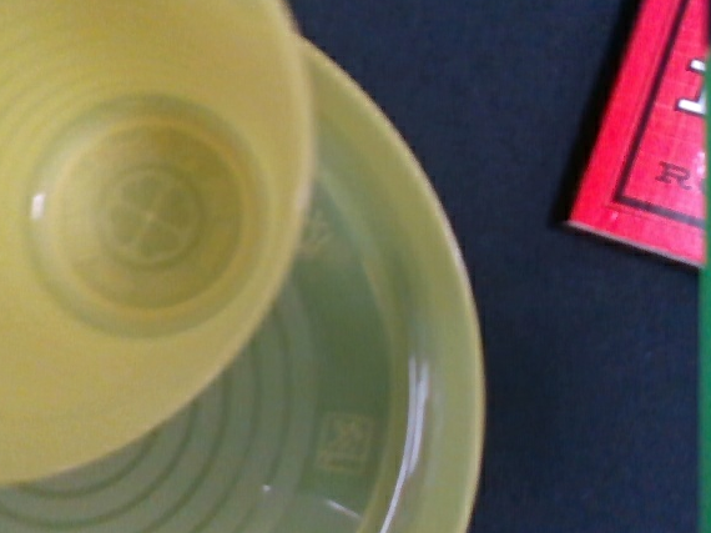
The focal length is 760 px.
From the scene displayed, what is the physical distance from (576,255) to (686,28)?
0.176ft

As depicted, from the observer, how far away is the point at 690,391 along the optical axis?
0.572 feet

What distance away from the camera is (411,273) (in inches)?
6.48

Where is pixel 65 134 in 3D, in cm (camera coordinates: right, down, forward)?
(-6.4, -2.9, 16.7)

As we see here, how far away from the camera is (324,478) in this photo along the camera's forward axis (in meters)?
0.173

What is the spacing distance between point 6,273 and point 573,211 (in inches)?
4.88

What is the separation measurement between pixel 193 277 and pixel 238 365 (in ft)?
0.073

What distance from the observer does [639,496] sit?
0.575ft

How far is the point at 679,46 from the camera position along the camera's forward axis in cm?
16.3

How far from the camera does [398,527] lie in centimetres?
16.8

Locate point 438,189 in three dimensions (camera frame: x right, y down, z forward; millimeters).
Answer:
(19, -18, 174)

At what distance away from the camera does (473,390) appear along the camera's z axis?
15.6cm

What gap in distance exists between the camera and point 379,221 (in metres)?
0.167

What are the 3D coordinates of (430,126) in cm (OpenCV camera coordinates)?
(1.7, -3.2, 17.3)

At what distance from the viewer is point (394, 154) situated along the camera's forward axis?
0.154 m

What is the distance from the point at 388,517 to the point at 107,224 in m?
0.091

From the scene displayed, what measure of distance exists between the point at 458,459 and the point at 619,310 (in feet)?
0.170

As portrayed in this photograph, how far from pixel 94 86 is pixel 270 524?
0.104 meters
